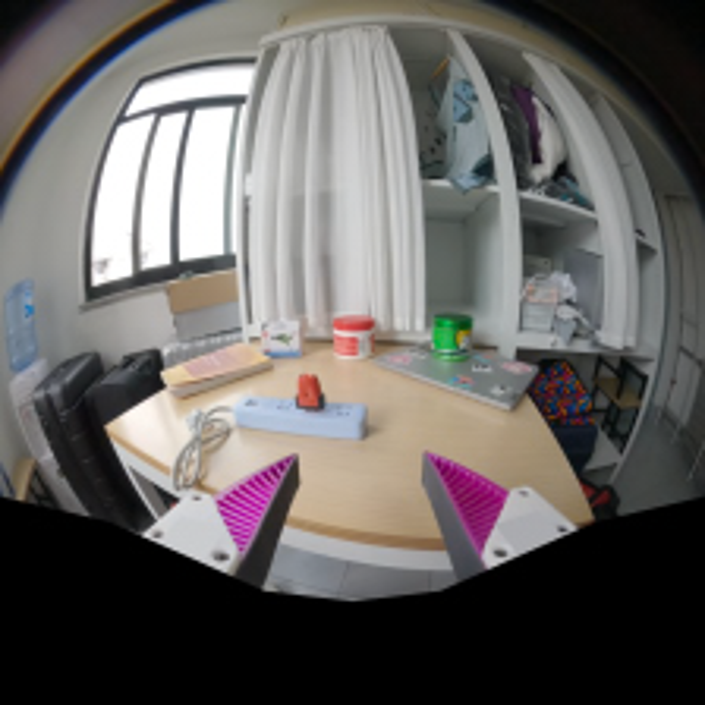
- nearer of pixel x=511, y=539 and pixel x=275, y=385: pixel x=511, y=539
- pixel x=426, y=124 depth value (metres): 0.752
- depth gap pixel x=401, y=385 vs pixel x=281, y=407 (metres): 0.130
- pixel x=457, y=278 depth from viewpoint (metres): 1.257
